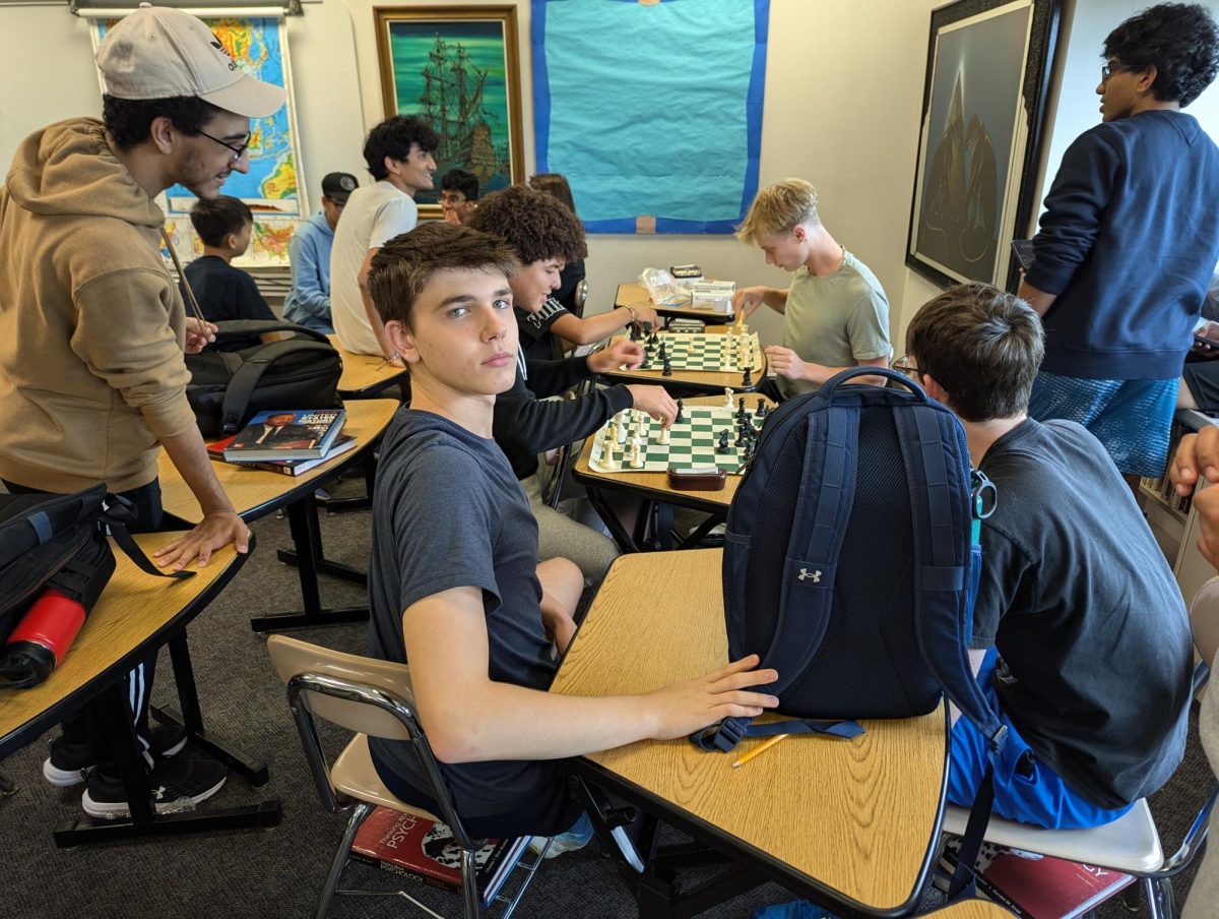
Q: The black sneaker at <165, 787> — depth? Answer in centimetres.
A: 226
Q: The black backpack at <261, 376> — depth? Answer in centimetres.
A: 242
Q: The boy wearing glasses at <1054, 588> — depth? Answer in centimetres.
A: 141
Q: The navy backpack at <855, 561> — depth? Answer in centimetres.
A: 130
Q: Determine the physical width of the black sneaker at <165, 787>. Answer in centimetres.
A: 10
Q: How long is it, the navy backpack at <855, 561>? Answer in centimetres.
A: 46
Q: 70 cm wide hole, the navy backpack at <855, 561> pass or not
A: yes
Q: Please estimate the real-world length of the black sneaker at <165, 787>, taking its longest visible dimension. Answer in centimetres.
A: 32
